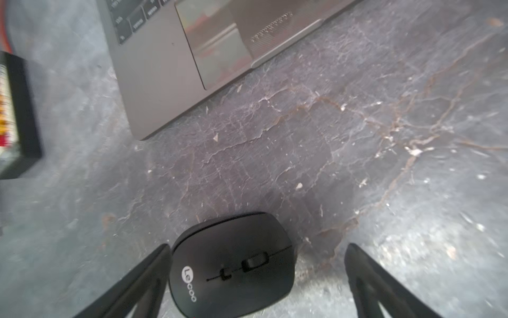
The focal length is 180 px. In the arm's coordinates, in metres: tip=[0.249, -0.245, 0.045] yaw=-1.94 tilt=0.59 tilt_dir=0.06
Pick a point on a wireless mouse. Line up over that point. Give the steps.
Wireless mouse: pixel (233, 266)
Where the gripper would land: (264, 240)
Gap right in the image ≈ -0.018 m
Gap up in the image ≈ -0.014 m
Image right, in the arm's axes = (cos(yaw), sin(yaw)) = (cos(-1.94), sin(-1.94)) = (-0.361, -0.933)
Image up, in the arm's axes = (-sin(yaw), cos(yaw)) = (0.933, -0.361)
Move = gap right * image right + gap up * image up = -0.018 * (-0.361, -0.933) + (-0.014) * (0.933, -0.361) = (-0.007, 0.022) m
Target = tip + move = (0.249, -0.245) + (-0.007, 0.022) = (0.242, -0.223) m
Length of the move = sqrt((-0.007)^2 + 0.022^2) = 0.023 m
Lined up before the move (within 0.02 m)? 0.023 >= 0.02, so no
